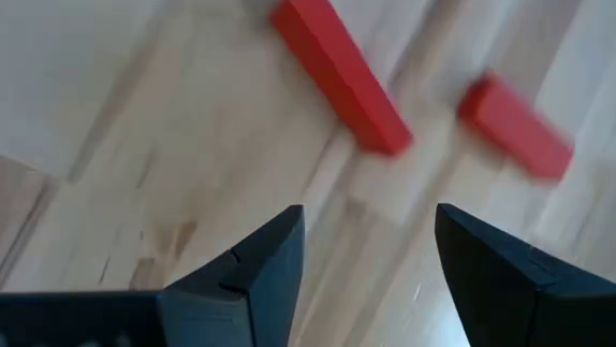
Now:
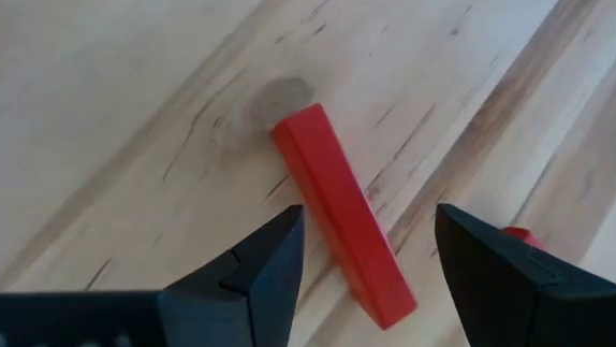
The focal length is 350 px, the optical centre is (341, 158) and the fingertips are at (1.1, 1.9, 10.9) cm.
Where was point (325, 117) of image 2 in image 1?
out of view
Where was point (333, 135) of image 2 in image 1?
[329, 5]
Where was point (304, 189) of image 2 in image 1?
[307, 61]
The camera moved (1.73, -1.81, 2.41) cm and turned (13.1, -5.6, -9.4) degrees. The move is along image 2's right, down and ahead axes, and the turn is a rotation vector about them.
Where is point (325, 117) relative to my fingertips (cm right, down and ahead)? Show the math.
Match in image 1: out of view, so can't triangulate
Depth ≈ 11.4 cm
Right of the camera = (x - centre x) × depth / focal length = (325 - 341) × 11.4 / 350 = -0.5 cm
Down from the camera = (y - centre y) × depth / focal length = (117 - 158) × 11.4 / 350 = -1.3 cm
From the fingertips = (right, down, depth) - fingertips = (-0.5, -1.3, 11.4) - (1.1, 1.9, 10.9) = (-1.6, -3.2, 0.5) cm
Between the fingers? no
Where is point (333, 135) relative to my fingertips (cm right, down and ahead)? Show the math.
Match in image 1: (329, 5)
Lens distortion: small
Without the rotation = (329, 5) rotated by (-13.1, 5.6, 9.4) degrees = (380, 95)
Parallax in x = 380 - 333 = 47 px
Pixels from centre = 380 - 341 = 39 px
Depth = (focal length × move right - pixels from centre × move ahead) / parallax = (350 × 1.73 - 39 × 2.41) / 47 = (605.5 - 93.99) / 47 = 511.51 / 47 = 10.9 cm
Right of the camera = (x - centre x) × depth / focal length = (333 - 341) × 10.9 / 350 = -0.2 cm
Down from the camera = (y - centre y) × depth / focal length = (135 - 158) × 10.9 / 350 = -0.7 cm
From the fingertips = (right, down, depth) - fingertips = (-0.2, -0.7, 10.9) - (1.1, 1.9, 10.9) = (-1.3, -2.6, 0.0) cm
Between the fingers? no
